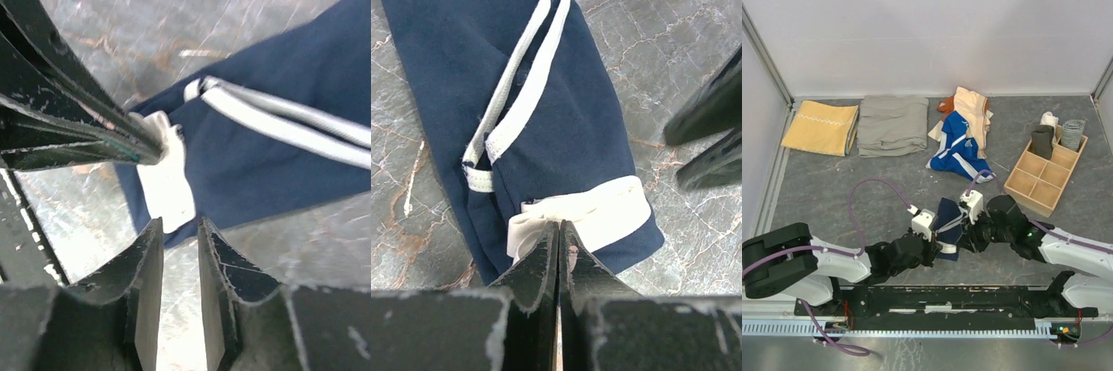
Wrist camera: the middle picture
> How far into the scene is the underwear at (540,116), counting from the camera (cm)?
Around 15.7 cm.
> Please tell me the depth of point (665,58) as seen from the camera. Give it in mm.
It's about 199 mm away.
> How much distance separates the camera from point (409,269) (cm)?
Depth: 14.2 cm.
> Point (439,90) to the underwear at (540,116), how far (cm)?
I'd say 4.6 cm.
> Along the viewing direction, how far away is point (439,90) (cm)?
15.1 cm or so.
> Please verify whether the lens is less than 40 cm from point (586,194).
yes
